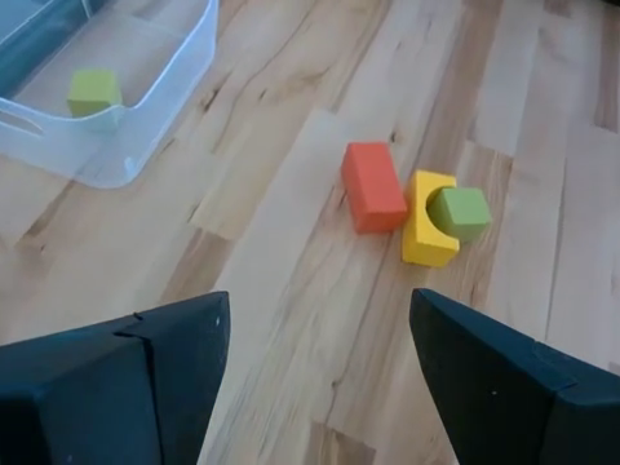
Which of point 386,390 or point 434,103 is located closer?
point 386,390

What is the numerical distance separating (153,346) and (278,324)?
21.1 centimetres

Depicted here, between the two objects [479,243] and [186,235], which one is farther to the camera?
[479,243]

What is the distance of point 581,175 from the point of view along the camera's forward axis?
0.373 meters

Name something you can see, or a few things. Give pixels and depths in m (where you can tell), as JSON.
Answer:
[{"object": "green block", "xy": [461, 211], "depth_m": 0.297}, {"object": "yellow block", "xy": [426, 222], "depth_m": 0.288}, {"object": "clear bin", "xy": [144, 96]}, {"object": "red block", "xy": [372, 185], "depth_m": 0.297}]

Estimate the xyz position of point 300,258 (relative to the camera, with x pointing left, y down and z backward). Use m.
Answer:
(0.007, 0.019, -0.294)

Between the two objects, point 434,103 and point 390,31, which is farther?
point 390,31

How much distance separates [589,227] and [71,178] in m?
0.402

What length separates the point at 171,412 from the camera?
66 millimetres

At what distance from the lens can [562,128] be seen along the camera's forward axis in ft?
1.303

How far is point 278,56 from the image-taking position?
0.388 m

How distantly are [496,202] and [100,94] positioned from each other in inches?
12.35

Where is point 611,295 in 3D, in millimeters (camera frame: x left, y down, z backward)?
(-221, 46, -319)

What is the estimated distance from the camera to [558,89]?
1.391ft

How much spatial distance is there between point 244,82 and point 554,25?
0.356 metres

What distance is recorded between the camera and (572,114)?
0.409 metres

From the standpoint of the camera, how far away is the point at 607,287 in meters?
0.322

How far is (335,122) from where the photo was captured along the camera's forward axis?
1.181ft
